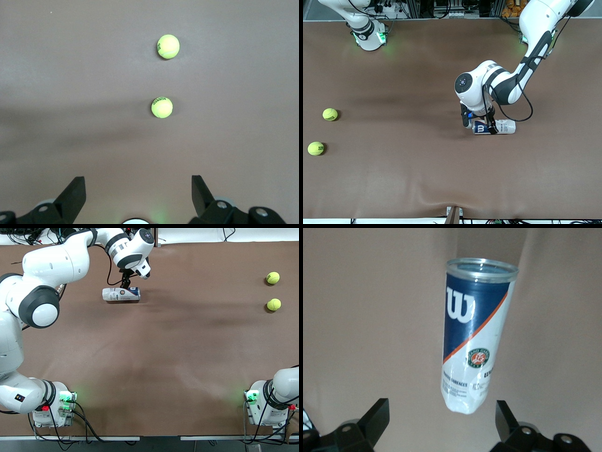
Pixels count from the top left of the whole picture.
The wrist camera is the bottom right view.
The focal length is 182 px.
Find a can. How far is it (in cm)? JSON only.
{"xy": [473, 330], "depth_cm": 18.6}
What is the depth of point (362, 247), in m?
0.23
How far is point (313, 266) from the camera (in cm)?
25.9
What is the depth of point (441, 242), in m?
0.21
